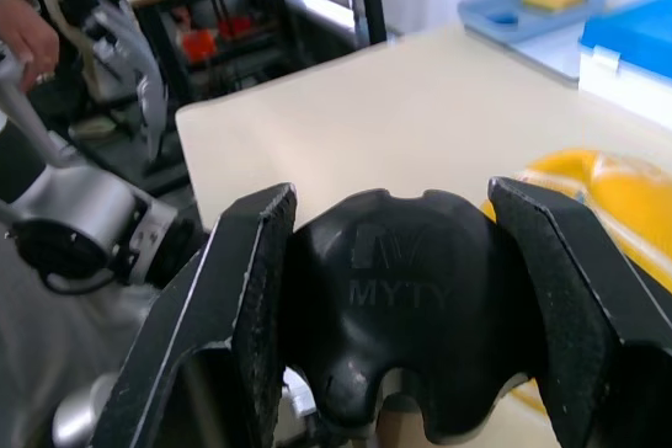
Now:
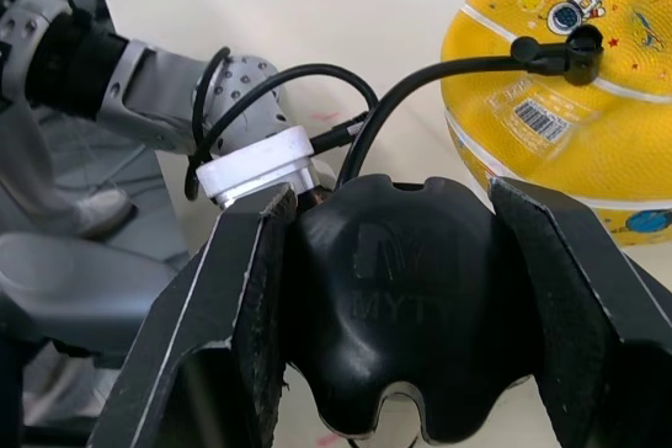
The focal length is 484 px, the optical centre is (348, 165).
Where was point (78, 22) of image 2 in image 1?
[184, 227]
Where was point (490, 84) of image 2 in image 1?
hidden
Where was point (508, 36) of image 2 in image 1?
hidden
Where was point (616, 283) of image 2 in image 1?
on the gripper
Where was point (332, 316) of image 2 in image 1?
on the gripper
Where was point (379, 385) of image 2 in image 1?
on the gripper
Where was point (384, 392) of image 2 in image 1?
on the gripper
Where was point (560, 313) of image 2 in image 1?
on the gripper
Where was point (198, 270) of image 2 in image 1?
on the gripper
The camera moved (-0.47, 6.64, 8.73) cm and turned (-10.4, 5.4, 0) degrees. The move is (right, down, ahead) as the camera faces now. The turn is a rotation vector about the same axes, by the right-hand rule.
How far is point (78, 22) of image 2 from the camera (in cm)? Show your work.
In image 1: (184, 227)
Lens distortion: small
Without the rotation = (184, 227) rotated by (10.4, -5.4, 0) degrees = (133, 139)
Parallax in y = 139 - 22 = 117 px
Pixels from centre = 139 - 165 = -26 px
Depth = (focal length * move down - pixels from centre * move ahead) / parallax = (484 * 6.64 - (-26) * 8.73) / 117 = (3213.76 - (-226.98)) / 117 = 3440.74 / 117 = 29.4 cm
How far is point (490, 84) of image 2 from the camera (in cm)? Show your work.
In image 1: hidden, so can't triangulate
Depth by eye ≈ 25.8 cm
